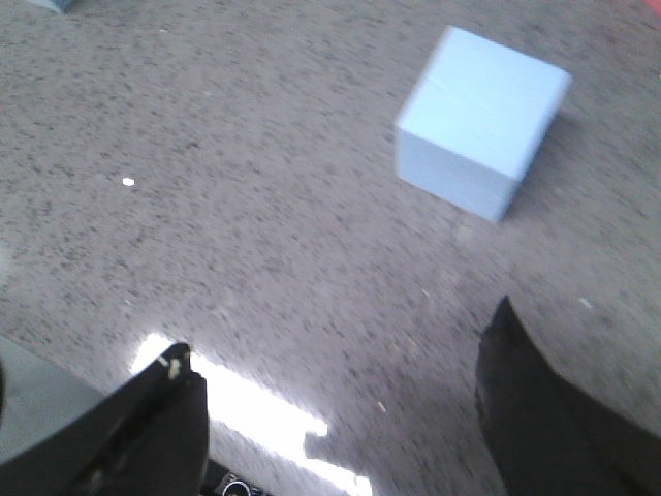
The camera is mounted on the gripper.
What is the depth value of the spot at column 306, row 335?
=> Around 0.275 m.
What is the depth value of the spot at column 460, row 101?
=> Around 0.246 m.
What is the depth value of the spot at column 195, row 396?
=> Around 0.109 m.
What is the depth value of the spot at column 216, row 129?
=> Around 0.319 m.
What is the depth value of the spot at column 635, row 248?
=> Around 0.269 m.
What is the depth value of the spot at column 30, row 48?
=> Around 0.359 m.
